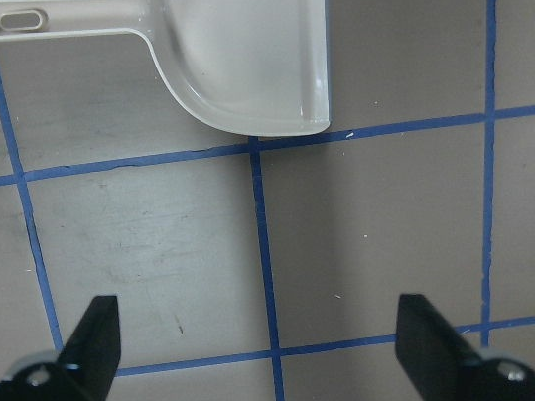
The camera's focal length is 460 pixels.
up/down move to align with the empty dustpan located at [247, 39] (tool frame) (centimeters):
11.7 up
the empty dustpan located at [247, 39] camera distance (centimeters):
43.9
